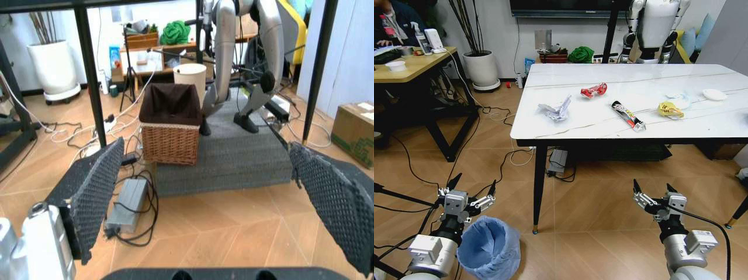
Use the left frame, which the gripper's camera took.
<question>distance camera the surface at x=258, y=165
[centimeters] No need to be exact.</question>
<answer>102 cm.</answer>
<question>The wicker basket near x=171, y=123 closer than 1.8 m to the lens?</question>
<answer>Yes.</answer>
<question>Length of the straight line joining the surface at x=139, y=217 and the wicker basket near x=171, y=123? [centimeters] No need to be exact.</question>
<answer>39 cm.</answer>
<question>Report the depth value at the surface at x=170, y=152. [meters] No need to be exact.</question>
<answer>1.01 m.</answer>
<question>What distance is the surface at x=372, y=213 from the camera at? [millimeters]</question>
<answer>72 mm.</answer>
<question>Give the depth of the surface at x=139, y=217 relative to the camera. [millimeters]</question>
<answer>947 mm.</answer>
